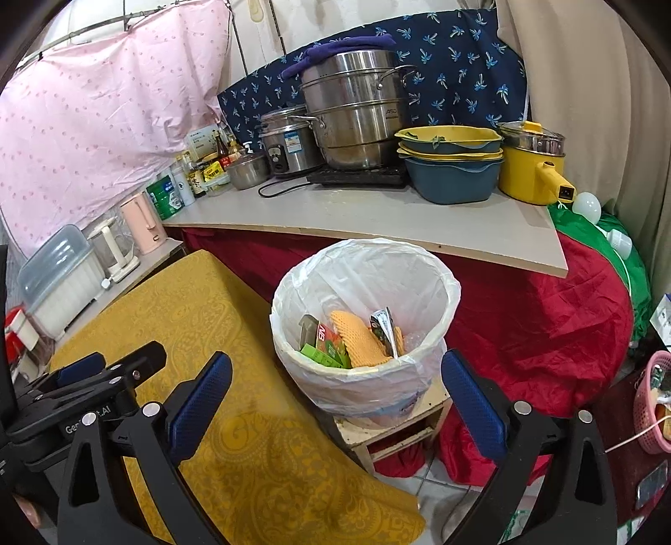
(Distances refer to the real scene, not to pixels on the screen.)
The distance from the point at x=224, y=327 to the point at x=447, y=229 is 39cm.
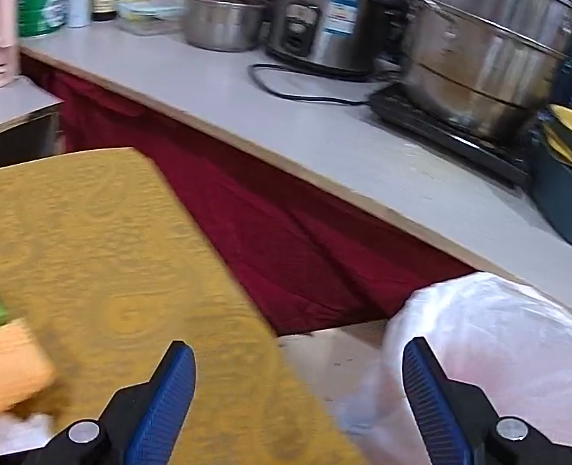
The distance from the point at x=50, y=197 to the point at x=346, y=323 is 54cm.
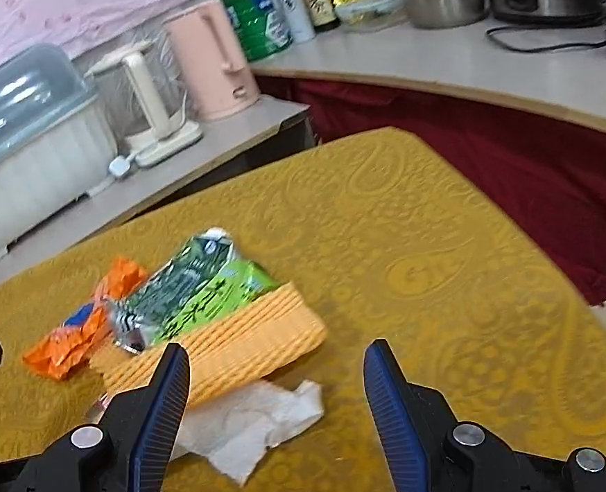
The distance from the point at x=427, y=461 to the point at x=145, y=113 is 79cm.
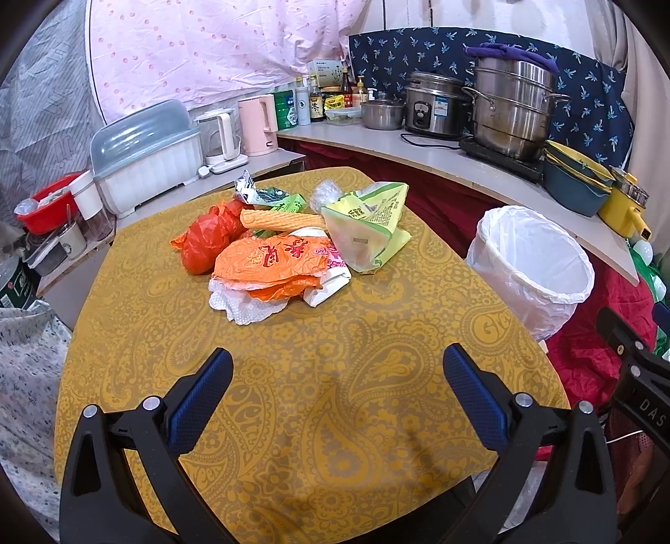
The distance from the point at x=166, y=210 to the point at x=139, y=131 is 34cm.
